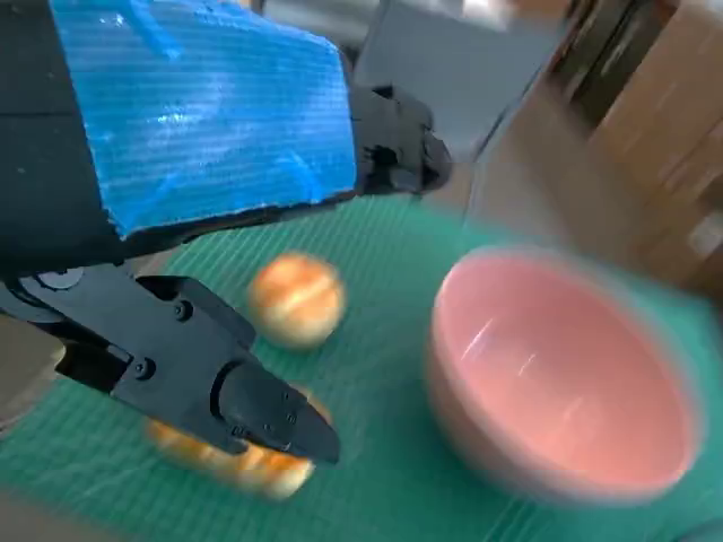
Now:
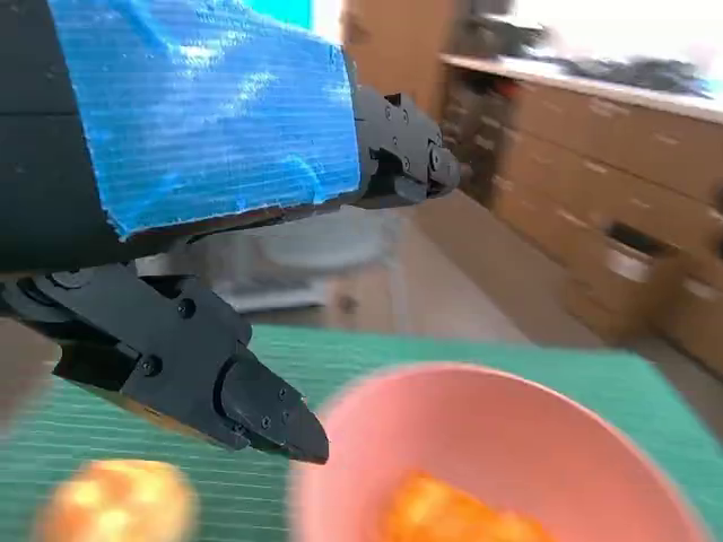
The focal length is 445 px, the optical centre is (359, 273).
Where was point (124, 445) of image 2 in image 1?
[281, 247]
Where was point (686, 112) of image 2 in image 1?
out of view
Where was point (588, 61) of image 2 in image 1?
out of view
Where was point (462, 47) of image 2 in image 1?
out of view
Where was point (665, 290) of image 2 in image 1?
out of view
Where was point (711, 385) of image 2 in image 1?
out of view
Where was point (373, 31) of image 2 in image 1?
out of view
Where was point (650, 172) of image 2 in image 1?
out of view
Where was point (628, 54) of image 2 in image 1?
out of view
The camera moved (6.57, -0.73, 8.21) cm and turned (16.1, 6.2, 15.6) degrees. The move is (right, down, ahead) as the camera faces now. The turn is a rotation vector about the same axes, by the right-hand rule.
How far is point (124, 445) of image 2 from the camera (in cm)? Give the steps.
In image 1: (281, 247)
Lens distortion: small
With the camera's turn undone = (281, 247) rotated by (-16.1, -6.2, -15.6) degrees = (240, 404)
Shift in x = 240 - 124 = 116 px
Pixels from centre = 240 - 359 = -119 px
Depth = (focal length · move right - pixels from centre · move ahead) / shift = (445 · 6.57 - (-119) · 8.21) / 116 = (2923.65 - (-976.99)) / 116 = 3900.64 / 116 = 33.6 cm
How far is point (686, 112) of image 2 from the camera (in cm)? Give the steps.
In image 1: out of view, so can't triangulate
Depth by eye ≈ 166.5 cm
